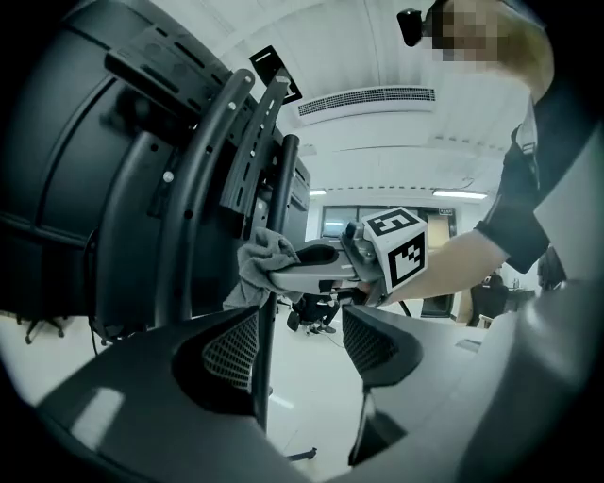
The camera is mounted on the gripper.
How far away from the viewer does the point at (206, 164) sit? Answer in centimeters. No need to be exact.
Approximately 16 centimeters.

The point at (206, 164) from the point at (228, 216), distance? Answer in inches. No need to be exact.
That's roughly 7 inches.

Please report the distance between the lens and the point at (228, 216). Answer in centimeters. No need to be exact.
About 31 centimeters.

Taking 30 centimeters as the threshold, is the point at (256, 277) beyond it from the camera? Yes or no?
No

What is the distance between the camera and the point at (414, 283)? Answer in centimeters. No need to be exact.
It's roughly 16 centimeters from the lens.

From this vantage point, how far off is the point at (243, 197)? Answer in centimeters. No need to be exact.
The point at (243, 197) sits about 28 centimeters away.

